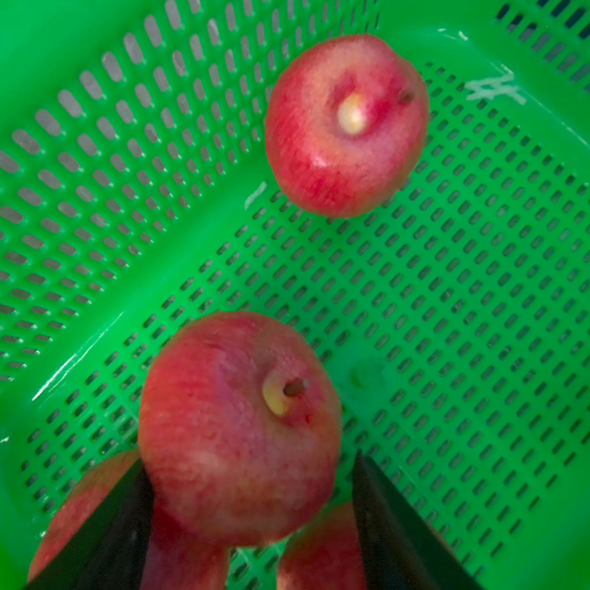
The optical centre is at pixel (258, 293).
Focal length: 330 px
Operator: position of the red apple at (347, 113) wrt camera, x forward, y left, z up, units centimetres?
Robot: (11.2, -3.2, 5.4)
